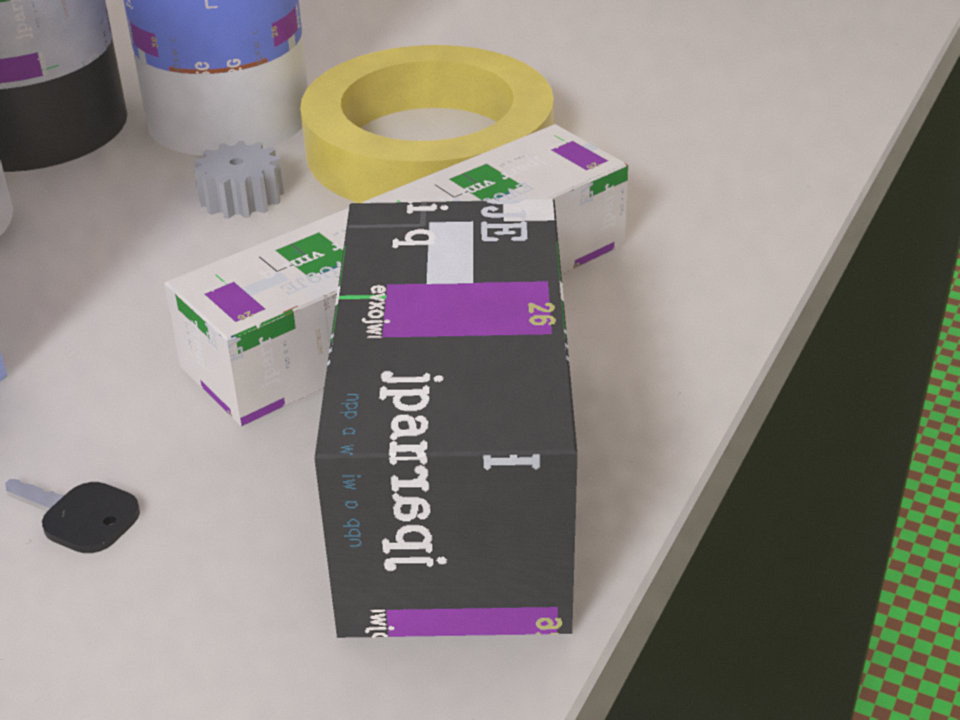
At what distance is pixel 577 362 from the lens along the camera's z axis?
491 millimetres

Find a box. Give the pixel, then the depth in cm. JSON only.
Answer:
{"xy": [449, 424], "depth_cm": 35.8}

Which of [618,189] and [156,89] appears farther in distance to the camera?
[156,89]

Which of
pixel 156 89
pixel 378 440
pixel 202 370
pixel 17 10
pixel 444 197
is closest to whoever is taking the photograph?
pixel 378 440

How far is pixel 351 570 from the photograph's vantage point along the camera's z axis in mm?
374

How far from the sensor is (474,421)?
1.176 ft

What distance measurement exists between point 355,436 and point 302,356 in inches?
4.67

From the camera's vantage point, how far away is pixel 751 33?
706mm

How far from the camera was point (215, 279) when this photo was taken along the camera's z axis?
0.470 metres

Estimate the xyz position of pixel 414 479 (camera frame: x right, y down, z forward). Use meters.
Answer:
(-0.017, 0.031, 0.354)

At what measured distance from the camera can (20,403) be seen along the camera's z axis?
1.572ft

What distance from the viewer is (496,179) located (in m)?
0.520

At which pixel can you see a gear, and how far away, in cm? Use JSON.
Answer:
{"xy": [238, 179], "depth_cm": 56.5}

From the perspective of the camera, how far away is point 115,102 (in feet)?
2.061

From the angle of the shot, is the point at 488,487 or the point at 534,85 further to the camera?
the point at 534,85

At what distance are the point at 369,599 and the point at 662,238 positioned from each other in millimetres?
233

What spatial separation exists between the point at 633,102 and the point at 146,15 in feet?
0.738

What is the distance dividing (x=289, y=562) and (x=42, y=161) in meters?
0.279

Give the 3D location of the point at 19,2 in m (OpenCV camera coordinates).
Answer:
(-0.190, -0.147, 0.566)
